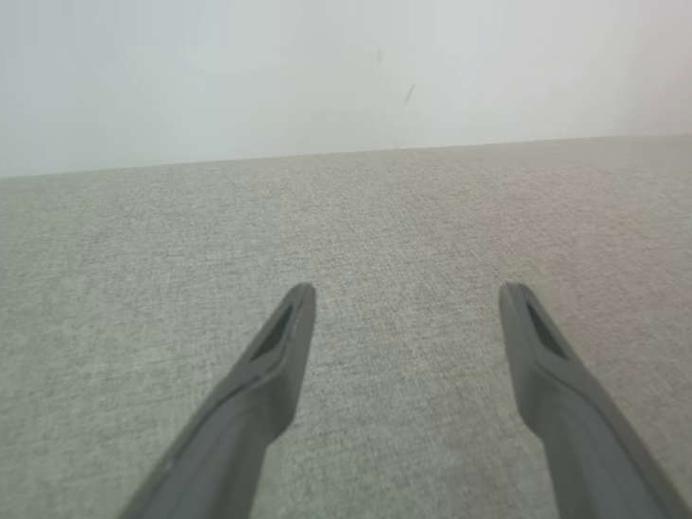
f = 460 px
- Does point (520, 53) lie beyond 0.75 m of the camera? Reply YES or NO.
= NO
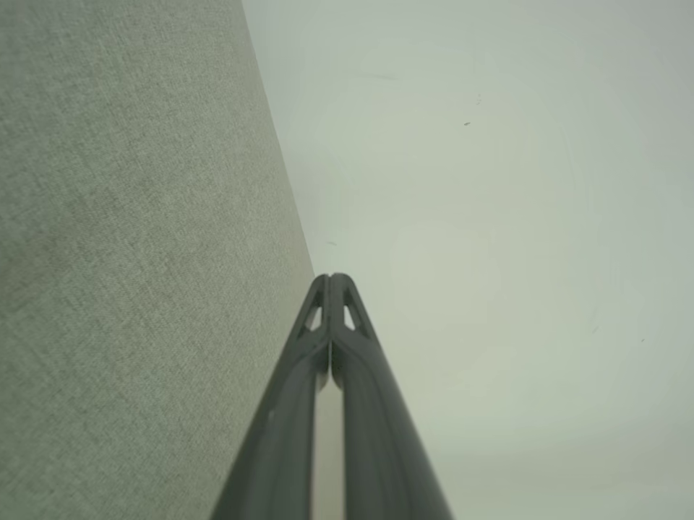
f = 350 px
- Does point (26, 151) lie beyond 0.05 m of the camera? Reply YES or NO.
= YES
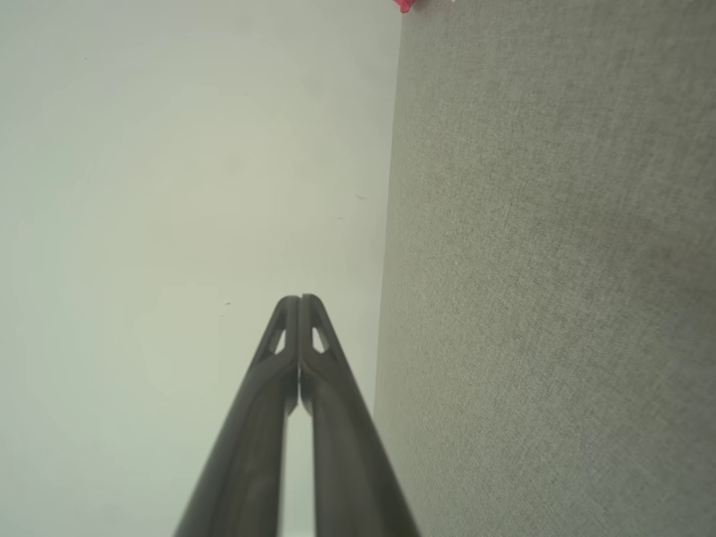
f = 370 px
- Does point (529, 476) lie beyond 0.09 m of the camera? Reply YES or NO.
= YES
